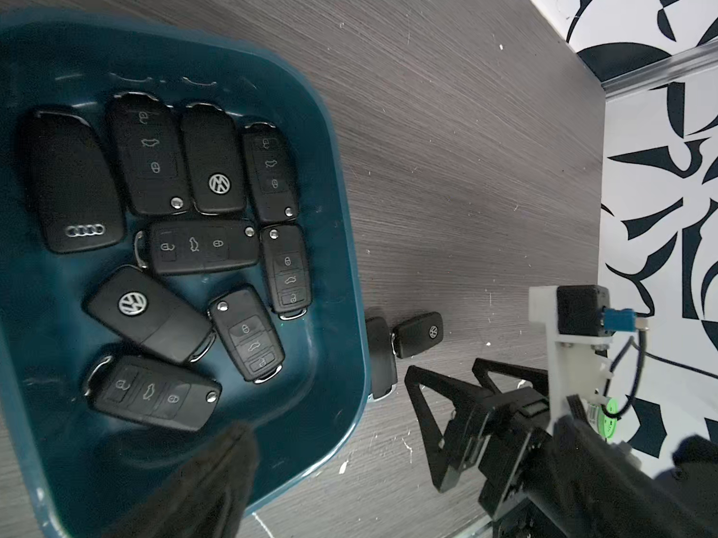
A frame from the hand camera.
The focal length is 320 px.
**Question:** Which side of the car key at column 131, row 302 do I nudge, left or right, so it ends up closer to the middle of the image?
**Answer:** left

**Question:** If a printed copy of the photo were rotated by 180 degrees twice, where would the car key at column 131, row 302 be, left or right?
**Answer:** left

